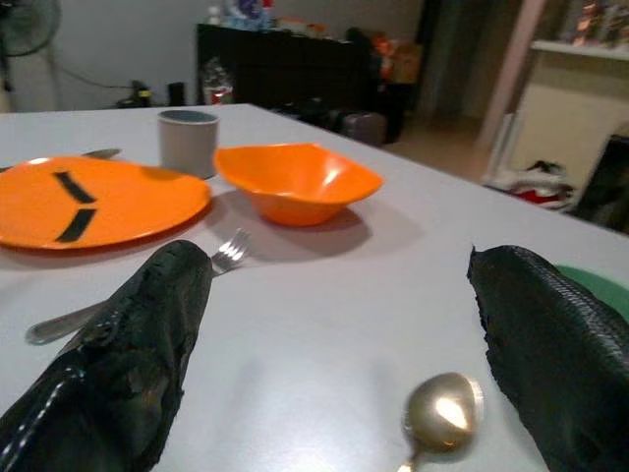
From where the picture was taken, the point at 212,218 is about 15.6 inches away.
The range from the camera to the point at 572,324 is 2.6 inches.
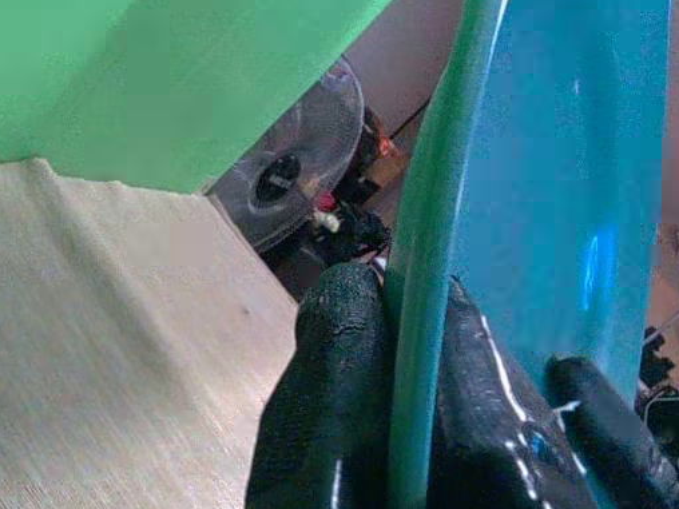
From where the picture was taken, the point at 608,16 is about 6.5 inches away.
The range from the camera to the point at 484,366 is 2.6 inches.
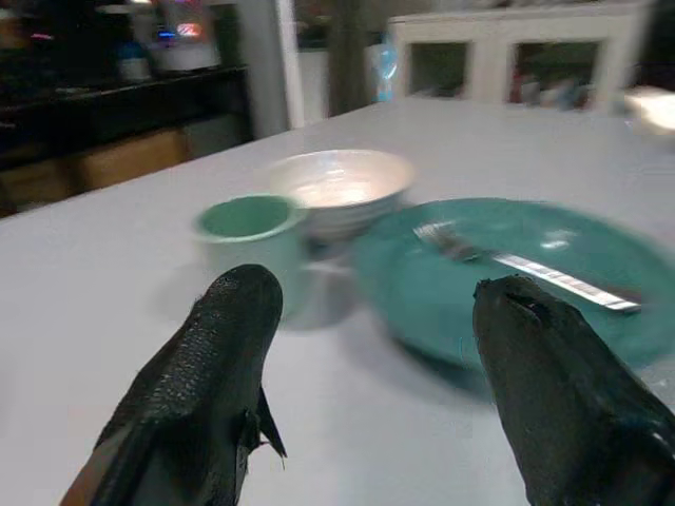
From where the picture was taken, the point at 391,354 is about 11.5 inches away.
The range from the camera to the point at 383,376 is 10.9 inches.
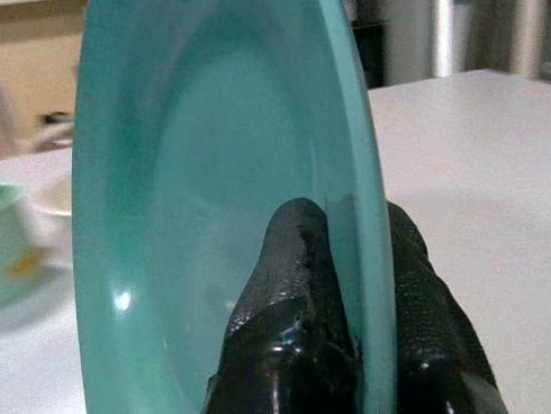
From where the picture was taken, the point at 129,340 is about 8.0 inches away.
The range from the camera to the point at 134,203 is 8.0 inches.
